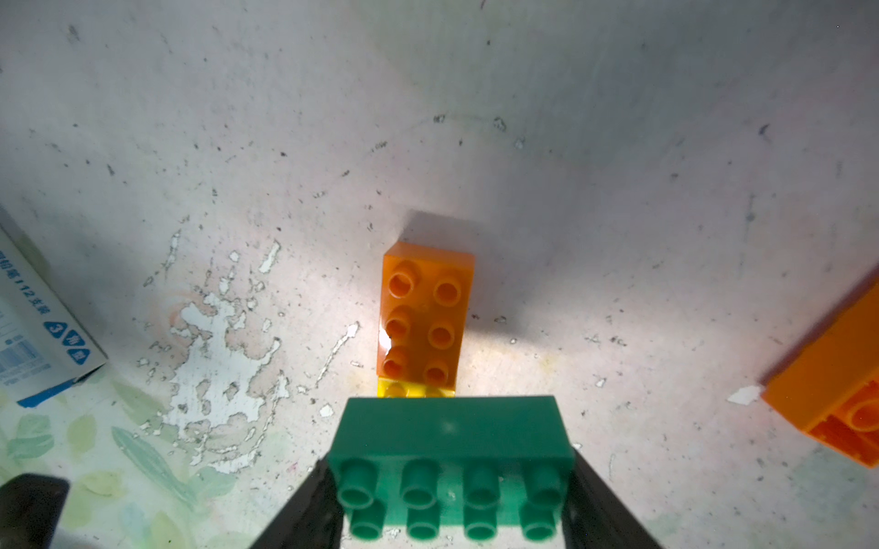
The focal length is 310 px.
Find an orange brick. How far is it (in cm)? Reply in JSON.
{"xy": [425, 275], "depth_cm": 10.8}
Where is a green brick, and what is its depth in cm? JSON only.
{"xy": [431, 462], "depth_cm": 7.5}
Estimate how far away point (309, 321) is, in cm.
14.7
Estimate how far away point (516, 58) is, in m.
0.104
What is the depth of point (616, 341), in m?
0.133
